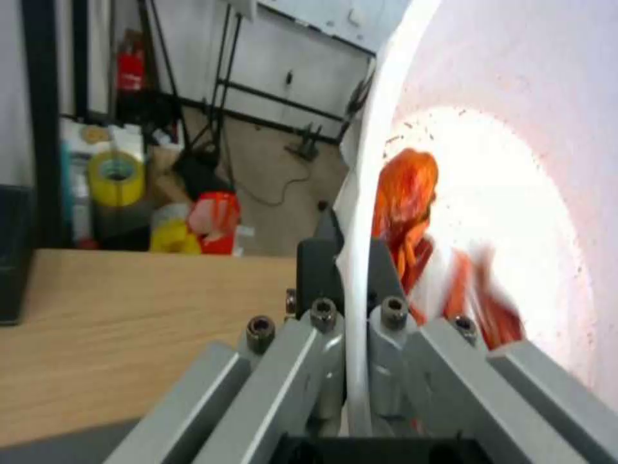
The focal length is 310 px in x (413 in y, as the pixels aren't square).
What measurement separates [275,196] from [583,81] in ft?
7.524

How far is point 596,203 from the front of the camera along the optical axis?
197 millimetres

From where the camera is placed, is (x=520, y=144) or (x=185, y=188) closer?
(x=520, y=144)

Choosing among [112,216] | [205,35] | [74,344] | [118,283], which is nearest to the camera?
[74,344]

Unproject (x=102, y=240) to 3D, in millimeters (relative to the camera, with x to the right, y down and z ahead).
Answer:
(-525, 16, 796)

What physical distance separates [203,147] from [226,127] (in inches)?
22.36

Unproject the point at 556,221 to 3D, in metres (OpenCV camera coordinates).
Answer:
(0.168, -0.005, 0.209)

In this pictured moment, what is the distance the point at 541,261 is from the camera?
0.210 m

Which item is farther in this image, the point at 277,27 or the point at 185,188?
the point at 277,27

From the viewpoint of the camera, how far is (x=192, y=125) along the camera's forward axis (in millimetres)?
2529

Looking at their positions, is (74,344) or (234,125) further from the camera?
(234,125)

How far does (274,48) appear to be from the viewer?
2.649 m

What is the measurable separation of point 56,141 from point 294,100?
2.534 meters

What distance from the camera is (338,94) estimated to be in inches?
121.62

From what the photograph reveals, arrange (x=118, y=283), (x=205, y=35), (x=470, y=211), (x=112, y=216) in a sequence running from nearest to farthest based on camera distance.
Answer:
(x=470, y=211)
(x=118, y=283)
(x=112, y=216)
(x=205, y=35)

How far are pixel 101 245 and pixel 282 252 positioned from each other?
132.4 centimetres

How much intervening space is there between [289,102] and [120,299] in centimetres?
256.1

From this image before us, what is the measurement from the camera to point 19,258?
1.390 ft

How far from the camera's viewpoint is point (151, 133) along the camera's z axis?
6.311ft

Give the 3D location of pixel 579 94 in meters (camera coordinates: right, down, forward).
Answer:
(0.161, -0.061, 0.183)

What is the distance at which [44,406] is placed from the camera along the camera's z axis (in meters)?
0.395

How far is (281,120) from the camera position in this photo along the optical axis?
9.882ft

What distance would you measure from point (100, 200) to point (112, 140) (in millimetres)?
211
